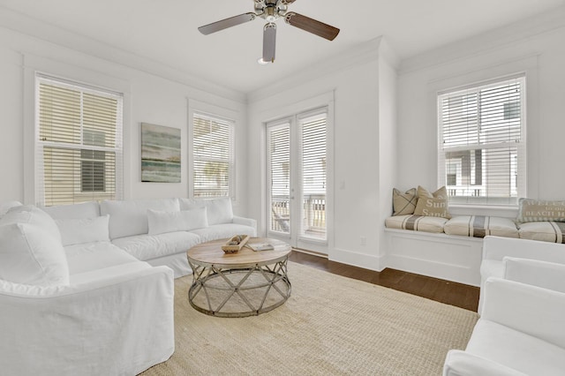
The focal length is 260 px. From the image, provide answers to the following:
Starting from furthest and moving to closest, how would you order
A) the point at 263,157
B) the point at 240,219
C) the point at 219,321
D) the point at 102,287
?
the point at 263,157
the point at 240,219
the point at 219,321
the point at 102,287

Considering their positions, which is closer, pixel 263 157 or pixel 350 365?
pixel 350 365

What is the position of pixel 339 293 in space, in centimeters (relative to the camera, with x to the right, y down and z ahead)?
(56, 104, 252)

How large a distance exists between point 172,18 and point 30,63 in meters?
1.63

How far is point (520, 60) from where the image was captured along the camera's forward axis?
2.90 metres

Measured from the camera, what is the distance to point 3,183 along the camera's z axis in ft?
8.72

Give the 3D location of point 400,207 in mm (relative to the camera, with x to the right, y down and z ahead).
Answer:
(1612, 272, 3510)

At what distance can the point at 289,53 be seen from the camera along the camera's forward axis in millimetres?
3492

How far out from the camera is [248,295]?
7.96 ft

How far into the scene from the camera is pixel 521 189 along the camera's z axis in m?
2.94

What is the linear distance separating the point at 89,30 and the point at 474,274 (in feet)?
16.7

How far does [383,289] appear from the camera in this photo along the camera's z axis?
262 cm

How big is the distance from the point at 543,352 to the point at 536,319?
0.16 metres

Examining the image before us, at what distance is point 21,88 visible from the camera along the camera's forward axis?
2758mm

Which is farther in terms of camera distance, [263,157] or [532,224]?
[263,157]

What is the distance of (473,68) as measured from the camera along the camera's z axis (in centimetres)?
318

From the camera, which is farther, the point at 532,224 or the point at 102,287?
the point at 532,224

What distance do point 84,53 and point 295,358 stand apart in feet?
13.1

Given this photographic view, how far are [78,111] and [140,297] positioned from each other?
2.88m

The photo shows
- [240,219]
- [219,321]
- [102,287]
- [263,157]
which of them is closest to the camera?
[102,287]

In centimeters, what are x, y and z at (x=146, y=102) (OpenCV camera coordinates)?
(-195, -122, 367)

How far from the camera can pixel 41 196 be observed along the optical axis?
2895mm

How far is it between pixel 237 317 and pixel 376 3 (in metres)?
3.17
